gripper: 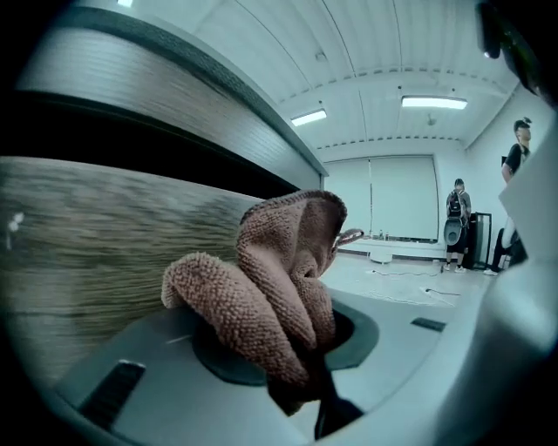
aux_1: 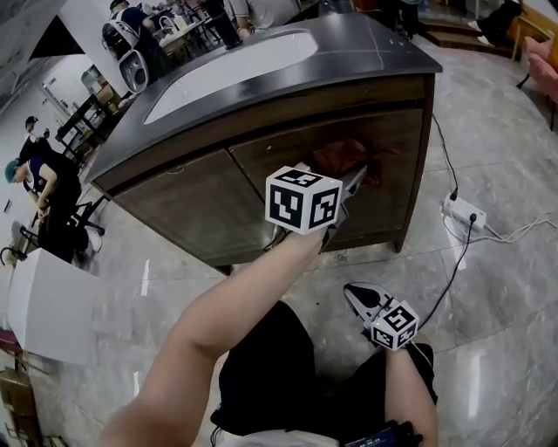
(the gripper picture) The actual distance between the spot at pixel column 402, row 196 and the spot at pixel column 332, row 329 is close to 3.550 metres.
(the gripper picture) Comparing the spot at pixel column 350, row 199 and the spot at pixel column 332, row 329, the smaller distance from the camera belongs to the spot at pixel column 332, row 329.
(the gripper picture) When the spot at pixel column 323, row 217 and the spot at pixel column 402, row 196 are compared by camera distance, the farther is the spot at pixel column 402, row 196.
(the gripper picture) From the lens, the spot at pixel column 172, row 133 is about 0.050 metres away.
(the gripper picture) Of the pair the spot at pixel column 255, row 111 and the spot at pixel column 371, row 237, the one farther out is the spot at pixel column 371, row 237.
